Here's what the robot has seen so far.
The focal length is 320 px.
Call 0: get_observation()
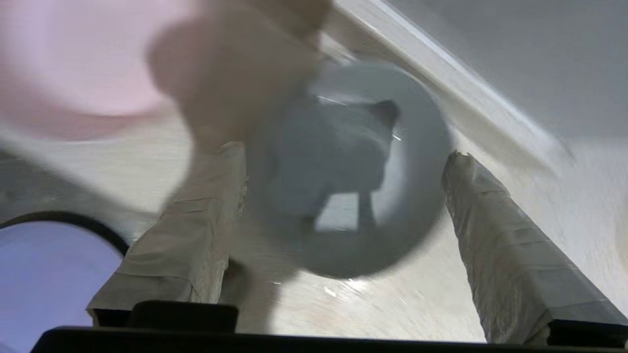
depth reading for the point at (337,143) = 8.9 inches.
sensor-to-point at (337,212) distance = 9.1 inches.
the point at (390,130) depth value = 9.0 inches.
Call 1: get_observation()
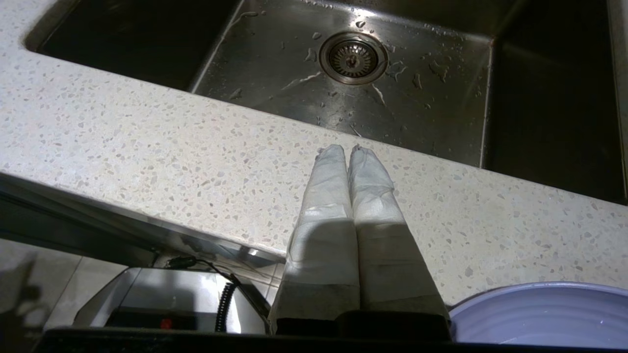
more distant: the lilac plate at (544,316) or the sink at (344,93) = The sink.
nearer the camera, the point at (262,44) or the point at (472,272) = The point at (472,272).
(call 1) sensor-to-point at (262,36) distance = 23.0 inches.
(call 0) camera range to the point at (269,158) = 8.8 inches.
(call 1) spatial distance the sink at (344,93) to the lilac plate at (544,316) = 17.1 inches.
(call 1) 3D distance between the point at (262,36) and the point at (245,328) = 24.8 inches.
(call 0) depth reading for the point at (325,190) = 9.0 inches.
